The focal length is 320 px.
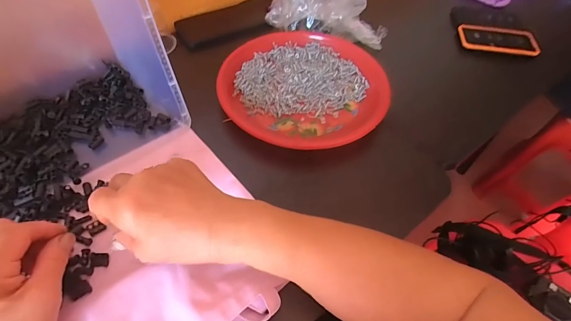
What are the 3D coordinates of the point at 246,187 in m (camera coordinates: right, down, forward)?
(-0.046, 0.032, 0.374)

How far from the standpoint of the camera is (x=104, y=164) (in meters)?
0.390

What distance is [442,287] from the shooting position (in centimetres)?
26.4

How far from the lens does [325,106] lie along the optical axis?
0.460 metres

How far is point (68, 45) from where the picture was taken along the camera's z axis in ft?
1.468

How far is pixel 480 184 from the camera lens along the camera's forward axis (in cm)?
127.8

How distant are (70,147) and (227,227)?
0.896 ft

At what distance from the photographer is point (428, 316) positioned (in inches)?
9.92

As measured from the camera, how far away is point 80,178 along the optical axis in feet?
1.207

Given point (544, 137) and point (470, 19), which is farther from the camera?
point (544, 137)

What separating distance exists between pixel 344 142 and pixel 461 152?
6.44 inches

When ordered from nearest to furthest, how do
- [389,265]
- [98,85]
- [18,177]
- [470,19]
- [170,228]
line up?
1. [170,228]
2. [389,265]
3. [18,177]
4. [98,85]
5. [470,19]

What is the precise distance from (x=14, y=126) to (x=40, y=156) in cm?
6.6

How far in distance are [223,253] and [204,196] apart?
0.048 metres

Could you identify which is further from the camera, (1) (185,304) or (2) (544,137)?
(2) (544,137)

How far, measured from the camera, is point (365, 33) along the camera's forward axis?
0.545 meters

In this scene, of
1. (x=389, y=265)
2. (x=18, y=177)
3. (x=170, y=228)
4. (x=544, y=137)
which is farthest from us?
(x=544, y=137)

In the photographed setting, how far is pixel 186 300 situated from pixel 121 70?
1.123 ft

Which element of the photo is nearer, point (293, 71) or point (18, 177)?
point (18, 177)

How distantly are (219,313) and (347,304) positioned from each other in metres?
0.110

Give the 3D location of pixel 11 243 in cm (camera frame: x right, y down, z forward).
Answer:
(-20.6, 6.2, 24.3)

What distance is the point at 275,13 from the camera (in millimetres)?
523

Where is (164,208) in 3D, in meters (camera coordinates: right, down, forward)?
(-0.091, 0.036, 0.244)
